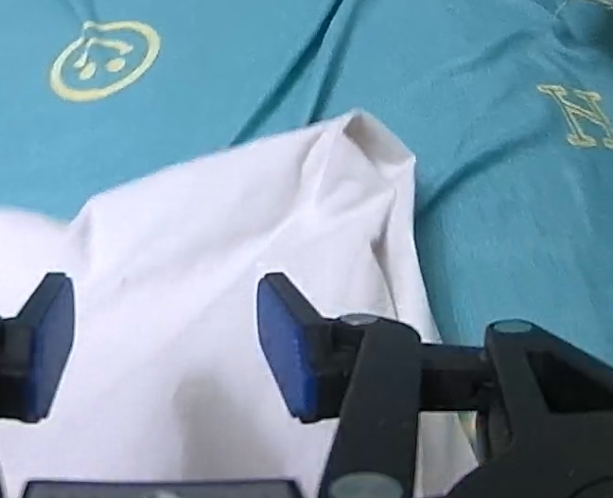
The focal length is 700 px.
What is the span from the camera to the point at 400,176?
0.263 meters

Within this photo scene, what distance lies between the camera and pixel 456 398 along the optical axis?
9.8 centimetres

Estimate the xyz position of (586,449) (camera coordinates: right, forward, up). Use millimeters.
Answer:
(30, 68, -22)

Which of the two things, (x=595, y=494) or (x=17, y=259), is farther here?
(x=17, y=259)

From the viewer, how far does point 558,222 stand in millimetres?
295

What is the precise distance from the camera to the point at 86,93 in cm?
38.8

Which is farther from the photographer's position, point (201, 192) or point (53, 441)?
point (201, 192)

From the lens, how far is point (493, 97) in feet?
1.112

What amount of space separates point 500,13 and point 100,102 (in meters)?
0.238

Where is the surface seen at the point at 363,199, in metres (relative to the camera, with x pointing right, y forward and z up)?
(0.021, 0.263, 0.018)

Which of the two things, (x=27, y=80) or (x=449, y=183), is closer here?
(x=449, y=183)

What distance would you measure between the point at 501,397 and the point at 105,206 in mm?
246

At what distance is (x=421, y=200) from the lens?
0.984 feet

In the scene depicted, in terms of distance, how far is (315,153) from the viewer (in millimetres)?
278

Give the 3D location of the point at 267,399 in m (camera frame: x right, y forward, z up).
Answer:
(-0.012, 0.239, -0.052)

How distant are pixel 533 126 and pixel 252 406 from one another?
0.631 ft

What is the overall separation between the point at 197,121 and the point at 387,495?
313 millimetres

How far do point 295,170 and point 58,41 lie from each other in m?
0.242

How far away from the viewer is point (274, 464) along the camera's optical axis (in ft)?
0.742

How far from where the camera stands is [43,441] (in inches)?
9.24

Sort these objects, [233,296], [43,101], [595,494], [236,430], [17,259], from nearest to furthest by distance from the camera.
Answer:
[595,494]
[236,430]
[233,296]
[17,259]
[43,101]

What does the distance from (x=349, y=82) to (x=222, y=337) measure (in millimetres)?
165

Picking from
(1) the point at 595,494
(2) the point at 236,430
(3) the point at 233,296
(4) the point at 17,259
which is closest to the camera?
(1) the point at 595,494
